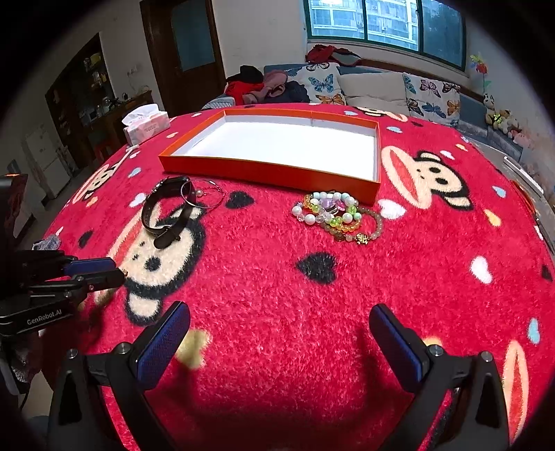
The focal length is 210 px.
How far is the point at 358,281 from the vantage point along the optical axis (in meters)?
0.15

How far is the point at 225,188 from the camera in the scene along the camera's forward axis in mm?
239

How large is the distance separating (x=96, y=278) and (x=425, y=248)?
0.29 meters

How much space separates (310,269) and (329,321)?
44 millimetres

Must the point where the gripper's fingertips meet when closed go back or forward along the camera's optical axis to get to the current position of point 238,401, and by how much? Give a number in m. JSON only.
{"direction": "back", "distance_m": 0.028}

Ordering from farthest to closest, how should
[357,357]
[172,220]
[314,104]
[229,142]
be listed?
[314,104] > [229,142] > [172,220] > [357,357]

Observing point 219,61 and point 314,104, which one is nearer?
point 314,104

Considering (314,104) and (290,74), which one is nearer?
(314,104)

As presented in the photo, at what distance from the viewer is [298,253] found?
173 mm

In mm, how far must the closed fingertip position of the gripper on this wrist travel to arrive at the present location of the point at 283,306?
16

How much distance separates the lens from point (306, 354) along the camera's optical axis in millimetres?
118

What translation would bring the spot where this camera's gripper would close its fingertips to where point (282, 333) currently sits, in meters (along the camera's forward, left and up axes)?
(0.000, -0.002, -0.024)

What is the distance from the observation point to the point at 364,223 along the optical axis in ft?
0.62

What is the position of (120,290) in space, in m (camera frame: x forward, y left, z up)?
(0.159, 0.151, -0.048)

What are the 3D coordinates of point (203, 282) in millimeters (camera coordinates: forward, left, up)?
(159, 59, -34)

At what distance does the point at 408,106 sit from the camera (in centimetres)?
125.4

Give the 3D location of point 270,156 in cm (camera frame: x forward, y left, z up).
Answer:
(27.5, 1.1, 11.4)

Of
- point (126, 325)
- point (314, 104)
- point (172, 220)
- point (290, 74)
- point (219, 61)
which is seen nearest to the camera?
point (126, 325)

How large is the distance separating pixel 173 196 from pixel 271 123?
0.23 m

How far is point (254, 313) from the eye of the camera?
14.0 cm

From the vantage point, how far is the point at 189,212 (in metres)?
0.21

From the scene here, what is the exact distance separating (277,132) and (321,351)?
1.074 feet

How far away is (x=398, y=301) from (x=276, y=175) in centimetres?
17.0

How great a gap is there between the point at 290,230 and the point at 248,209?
0.170 ft

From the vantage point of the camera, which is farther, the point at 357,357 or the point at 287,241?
the point at 287,241

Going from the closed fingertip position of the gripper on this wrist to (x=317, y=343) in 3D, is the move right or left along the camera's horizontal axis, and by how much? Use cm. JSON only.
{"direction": "right", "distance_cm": 2.4}

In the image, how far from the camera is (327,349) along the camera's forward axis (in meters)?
0.12
